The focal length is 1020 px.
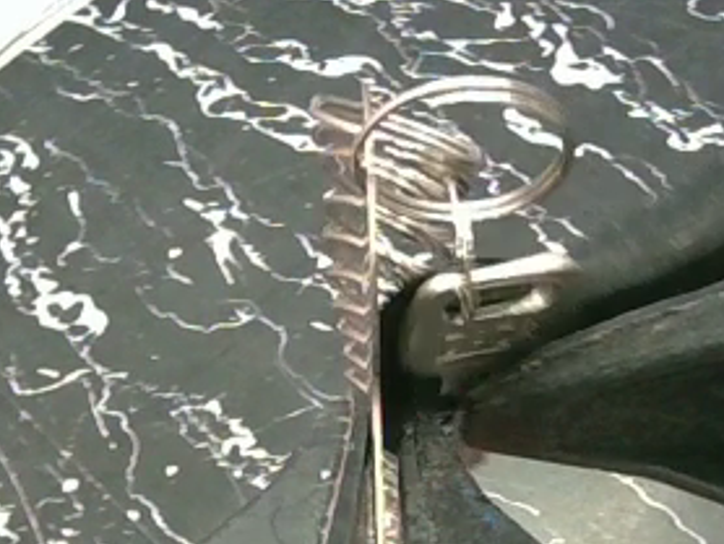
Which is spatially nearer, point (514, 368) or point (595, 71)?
point (514, 368)

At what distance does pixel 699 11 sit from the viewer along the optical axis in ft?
2.006

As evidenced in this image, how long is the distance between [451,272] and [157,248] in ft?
1.466

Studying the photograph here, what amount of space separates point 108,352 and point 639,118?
316 mm

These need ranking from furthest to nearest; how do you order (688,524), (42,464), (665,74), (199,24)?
(199,24) > (665,74) > (42,464) > (688,524)

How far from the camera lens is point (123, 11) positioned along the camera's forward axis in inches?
26.12

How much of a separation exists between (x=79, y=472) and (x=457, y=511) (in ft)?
1.386

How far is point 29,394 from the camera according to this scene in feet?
1.692

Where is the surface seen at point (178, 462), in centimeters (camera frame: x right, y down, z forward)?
(-8.7, 9.1, 48.7)

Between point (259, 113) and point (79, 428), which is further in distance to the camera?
point (259, 113)

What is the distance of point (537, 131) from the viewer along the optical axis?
0.574 metres

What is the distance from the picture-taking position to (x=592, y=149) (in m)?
0.563

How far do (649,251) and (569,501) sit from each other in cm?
34.3

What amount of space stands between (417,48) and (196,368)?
24.1 cm

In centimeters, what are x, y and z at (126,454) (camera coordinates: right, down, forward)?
(-11.3, 8.8, 49.1)

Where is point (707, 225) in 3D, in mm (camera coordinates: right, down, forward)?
(44, -6, 129)

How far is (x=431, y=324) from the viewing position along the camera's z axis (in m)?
0.130

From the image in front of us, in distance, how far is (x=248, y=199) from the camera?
22.40 inches

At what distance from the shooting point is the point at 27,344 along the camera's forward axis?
532 mm

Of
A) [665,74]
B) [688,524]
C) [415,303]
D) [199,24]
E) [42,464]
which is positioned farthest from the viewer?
[199,24]

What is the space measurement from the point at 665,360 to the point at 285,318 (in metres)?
0.407

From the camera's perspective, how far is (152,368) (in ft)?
1.693
